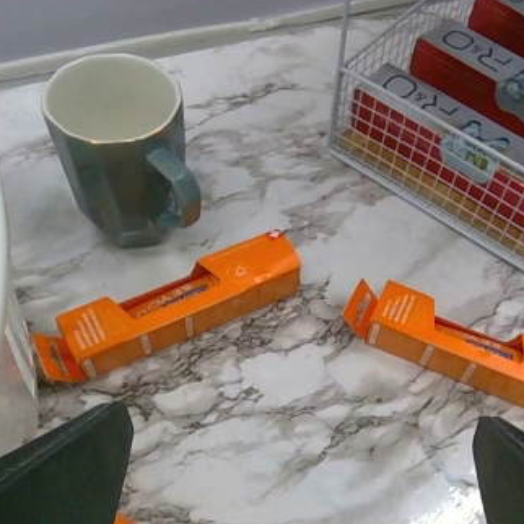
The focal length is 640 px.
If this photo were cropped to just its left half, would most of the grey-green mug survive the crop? yes
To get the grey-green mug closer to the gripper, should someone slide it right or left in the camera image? right
